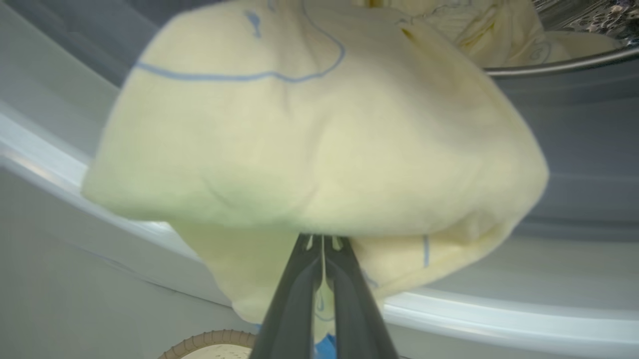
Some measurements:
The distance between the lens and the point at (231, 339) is twenty-one centimetres.
